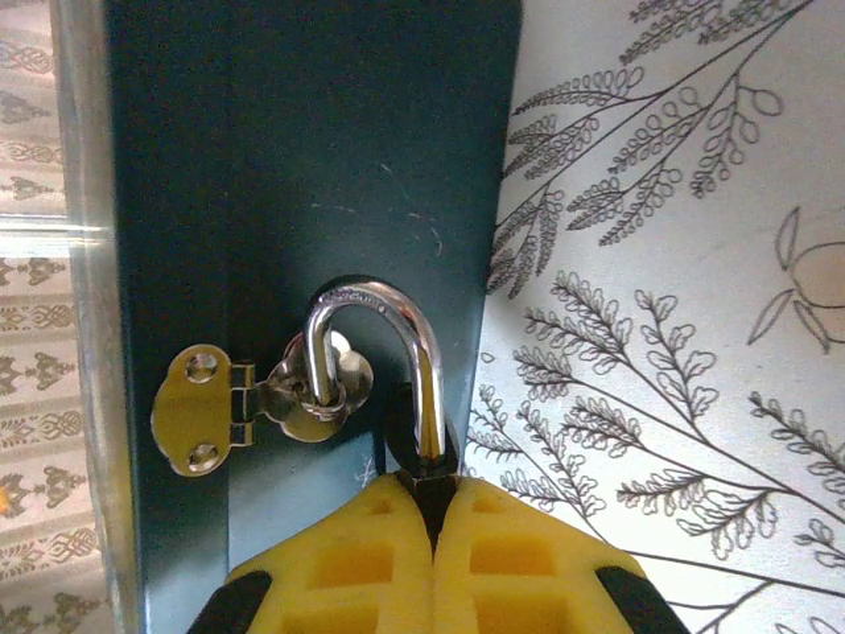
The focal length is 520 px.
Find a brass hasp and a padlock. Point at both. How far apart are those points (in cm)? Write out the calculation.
Brass hasp: at (218, 410), depth ≈ 8.2 cm
Padlock: at (429, 385), depth ≈ 8.4 cm
Gap in the image plane ≈ 3.4 cm
Depth gap = 8.4 − 8.2 = 0.2 cm
Distance = √(gap in the image plane² + depth gap²) = √(3.4² + 0.2²) = 3.4 cm
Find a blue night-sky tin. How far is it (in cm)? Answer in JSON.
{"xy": [289, 159], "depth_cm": 7.8}
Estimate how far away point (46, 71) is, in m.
0.47
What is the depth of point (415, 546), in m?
0.07
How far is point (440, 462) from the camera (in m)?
0.09
